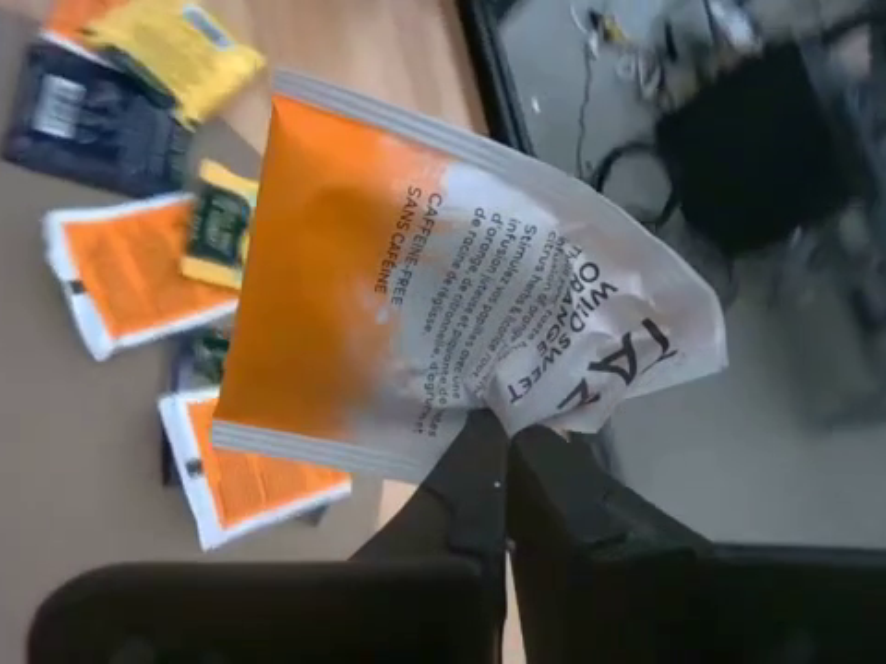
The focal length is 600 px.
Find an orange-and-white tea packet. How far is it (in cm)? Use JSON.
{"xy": [410, 277], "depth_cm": 9.7}
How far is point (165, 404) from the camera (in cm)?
25.4
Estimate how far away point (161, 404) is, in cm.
25.3
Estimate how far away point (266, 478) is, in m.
0.27
